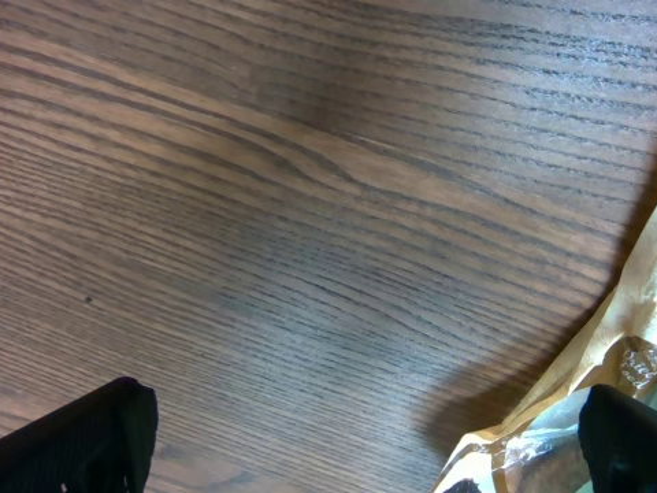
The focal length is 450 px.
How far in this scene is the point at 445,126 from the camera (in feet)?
0.46

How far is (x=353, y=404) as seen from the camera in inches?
7.34

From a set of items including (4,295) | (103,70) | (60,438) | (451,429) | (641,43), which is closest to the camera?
(60,438)

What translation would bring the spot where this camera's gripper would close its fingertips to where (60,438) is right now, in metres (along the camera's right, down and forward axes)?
(-0.049, -0.004, -0.022)

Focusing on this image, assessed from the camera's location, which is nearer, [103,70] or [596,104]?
[596,104]

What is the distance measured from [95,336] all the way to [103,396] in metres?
0.13

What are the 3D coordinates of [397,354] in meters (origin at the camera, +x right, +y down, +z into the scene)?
(0.027, 0.042, 0.174)

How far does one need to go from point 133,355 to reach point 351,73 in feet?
0.49

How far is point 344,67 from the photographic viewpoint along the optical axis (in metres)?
0.14

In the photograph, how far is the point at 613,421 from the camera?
8.0 cm

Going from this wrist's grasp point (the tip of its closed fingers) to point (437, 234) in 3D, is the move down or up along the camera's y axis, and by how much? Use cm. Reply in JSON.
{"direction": "up", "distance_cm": 3.8}

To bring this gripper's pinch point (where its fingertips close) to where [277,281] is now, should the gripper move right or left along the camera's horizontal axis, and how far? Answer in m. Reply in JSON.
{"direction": "left", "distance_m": 0.026}

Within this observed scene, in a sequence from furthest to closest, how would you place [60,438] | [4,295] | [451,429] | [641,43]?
[4,295]
[451,429]
[641,43]
[60,438]

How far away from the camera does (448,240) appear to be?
0.505 ft

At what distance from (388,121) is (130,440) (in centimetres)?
11.2

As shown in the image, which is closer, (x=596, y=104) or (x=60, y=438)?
(x=60, y=438)

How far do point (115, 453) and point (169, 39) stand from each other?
0.411ft

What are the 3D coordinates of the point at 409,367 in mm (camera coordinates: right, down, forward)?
(33, 48, 175)

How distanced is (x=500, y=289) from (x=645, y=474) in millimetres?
88

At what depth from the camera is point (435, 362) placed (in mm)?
172

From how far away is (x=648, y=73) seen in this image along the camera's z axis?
0.12 metres

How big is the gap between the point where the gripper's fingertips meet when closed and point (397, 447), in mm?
111

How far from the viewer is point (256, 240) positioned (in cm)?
16.9

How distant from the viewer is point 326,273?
168 mm

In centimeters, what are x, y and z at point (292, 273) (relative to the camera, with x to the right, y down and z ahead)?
(-1.3, 1.0, 17.1)

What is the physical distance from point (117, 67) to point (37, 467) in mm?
132

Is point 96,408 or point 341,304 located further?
point 341,304
